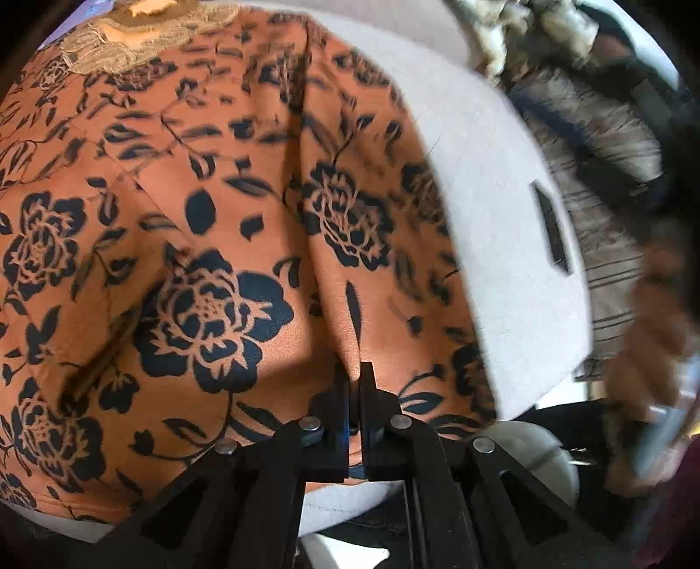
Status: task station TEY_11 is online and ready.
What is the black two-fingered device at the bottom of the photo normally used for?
It is a gripper, used for grasping and moving things.
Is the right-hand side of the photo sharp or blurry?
The right-hand side is blurry.
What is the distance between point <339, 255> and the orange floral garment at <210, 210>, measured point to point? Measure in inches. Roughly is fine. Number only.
3
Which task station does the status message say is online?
TEY_11
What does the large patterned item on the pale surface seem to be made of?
It seems to be made of fabric.
